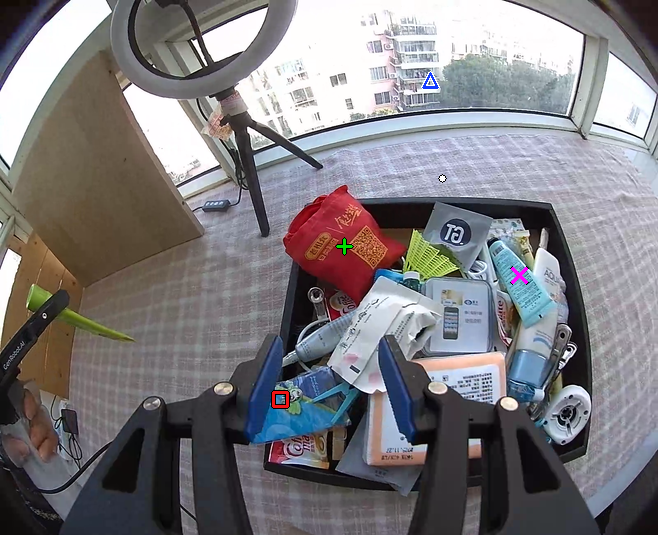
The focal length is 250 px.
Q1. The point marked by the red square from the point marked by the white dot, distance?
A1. Roughly 14.4in.

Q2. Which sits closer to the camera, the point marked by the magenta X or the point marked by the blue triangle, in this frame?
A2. The point marked by the magenta X.

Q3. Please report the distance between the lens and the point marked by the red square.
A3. Roughly 8.2in.

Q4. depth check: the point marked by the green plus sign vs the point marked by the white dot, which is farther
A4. The point marked by the white dot.

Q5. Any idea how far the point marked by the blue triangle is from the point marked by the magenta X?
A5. Roughly 15.1in.

